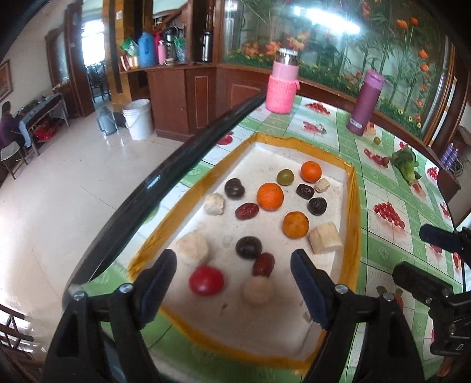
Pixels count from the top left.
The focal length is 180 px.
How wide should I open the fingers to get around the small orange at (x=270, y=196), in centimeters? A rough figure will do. About 3 cm across.
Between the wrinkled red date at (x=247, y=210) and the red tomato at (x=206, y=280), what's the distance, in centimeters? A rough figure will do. Best guess: 10 cm.
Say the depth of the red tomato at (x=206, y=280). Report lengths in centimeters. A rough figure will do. Its depth is about 15 cm.
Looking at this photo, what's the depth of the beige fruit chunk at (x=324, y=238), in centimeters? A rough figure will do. The camera is 17 cm from the beige fruit chunk at (x=324, y=238).
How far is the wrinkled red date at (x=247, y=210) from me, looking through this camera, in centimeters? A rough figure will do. The depth is 21 cm.
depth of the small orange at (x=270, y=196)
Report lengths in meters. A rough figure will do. The small orange at (x=270, y=196) sits about 0.21 m away.
